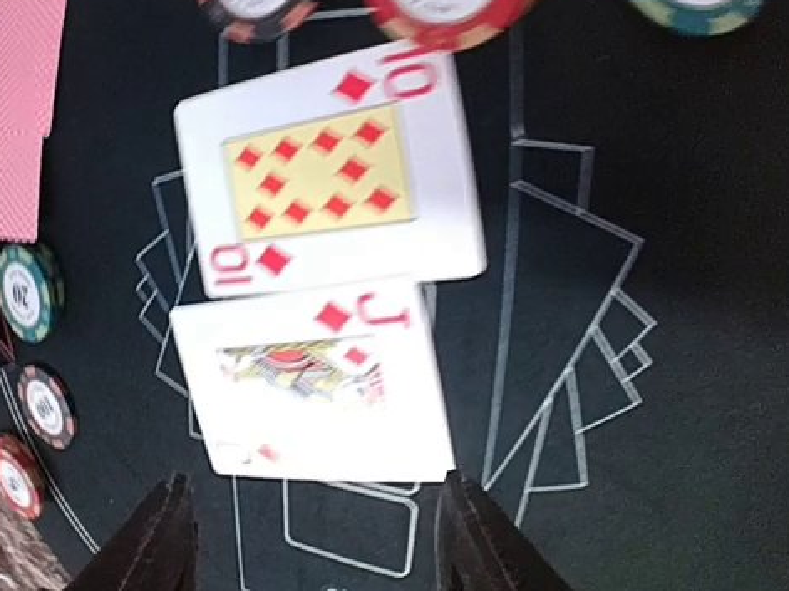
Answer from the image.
Prompt: Supposing the image were spun a quarter turn twice, would the red-backed card near <7, 47> lie to the left or right of the card deck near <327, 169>?
Response: right

Prompt: Suppose the image is rotated so its right edge becomes the top edge. Would the card deck be above or below the red-backed card near <7, 47>?
Response: above

Prompt: With a gradient filter shading the upper part of the frame, which of the red-backed card near <7, 47> or the card deck receives heavier shading?
Response: the red-backed card

